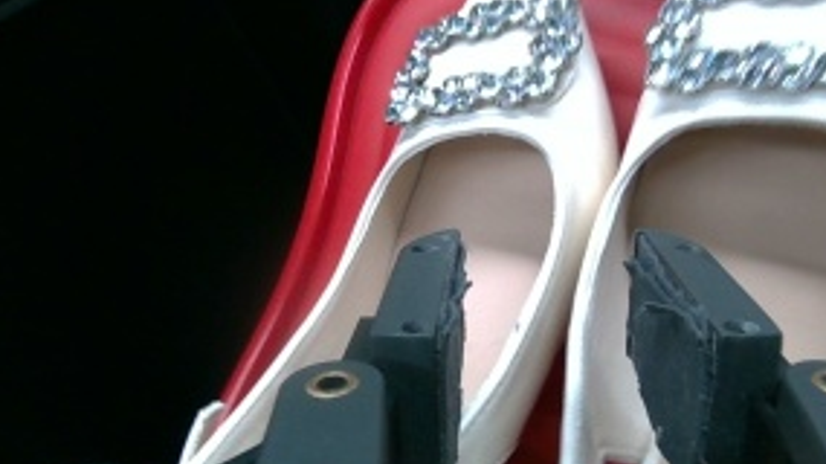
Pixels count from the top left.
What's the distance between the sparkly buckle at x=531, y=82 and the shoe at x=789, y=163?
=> ~7.1 centimeters
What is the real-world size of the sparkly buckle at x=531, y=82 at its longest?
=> ~5.2 centimeters
